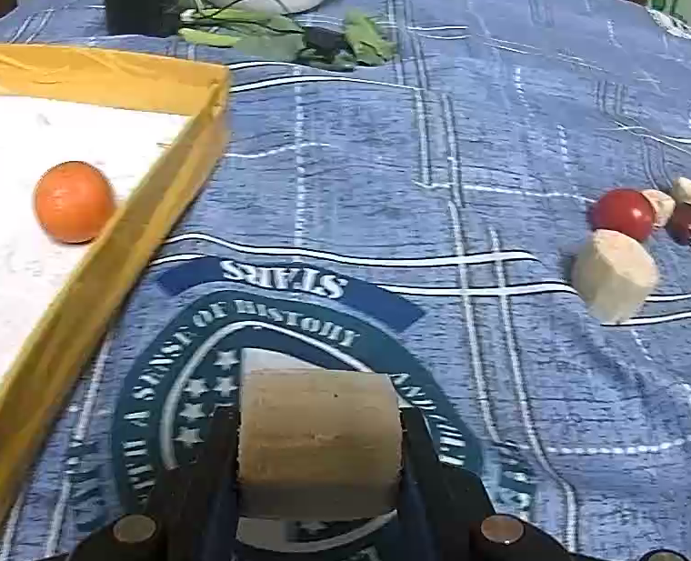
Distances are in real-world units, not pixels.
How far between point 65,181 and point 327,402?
0.16 metres

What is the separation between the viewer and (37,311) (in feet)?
0.64

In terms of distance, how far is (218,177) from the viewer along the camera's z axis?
26.8 centimetres

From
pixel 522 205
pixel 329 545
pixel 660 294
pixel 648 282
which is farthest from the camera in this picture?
pixel 522 205

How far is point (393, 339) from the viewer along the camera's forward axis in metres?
0.21

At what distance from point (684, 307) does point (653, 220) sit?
4.7cm

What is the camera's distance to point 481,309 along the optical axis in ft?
0.73

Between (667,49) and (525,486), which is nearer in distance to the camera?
(525,486)

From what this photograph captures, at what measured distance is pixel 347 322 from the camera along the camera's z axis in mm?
213

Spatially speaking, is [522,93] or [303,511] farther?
[522,93]

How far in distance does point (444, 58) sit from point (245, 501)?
1.138ft

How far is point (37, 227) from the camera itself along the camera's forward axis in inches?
8.96

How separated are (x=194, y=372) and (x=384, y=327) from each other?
0.07 meters

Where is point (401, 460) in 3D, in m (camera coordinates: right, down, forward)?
(0.011, 0.034, 0.103)

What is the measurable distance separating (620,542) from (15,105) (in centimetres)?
38.1

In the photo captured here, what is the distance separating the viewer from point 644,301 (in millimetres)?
220

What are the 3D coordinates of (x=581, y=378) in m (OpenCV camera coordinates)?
(0.092, 0.038, 0.203)

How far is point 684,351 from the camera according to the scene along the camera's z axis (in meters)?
0.22

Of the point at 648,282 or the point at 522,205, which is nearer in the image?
the point at 648,282

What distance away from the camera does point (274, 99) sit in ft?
1.04

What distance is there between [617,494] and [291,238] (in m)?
0.17

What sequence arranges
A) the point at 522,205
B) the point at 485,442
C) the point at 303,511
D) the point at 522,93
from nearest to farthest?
the point at 303,511 → the point at 485,442 → the point at 522,205 → the point at 522,93

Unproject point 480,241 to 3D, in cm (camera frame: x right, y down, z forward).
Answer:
(5.9, -1.7, 24.1)
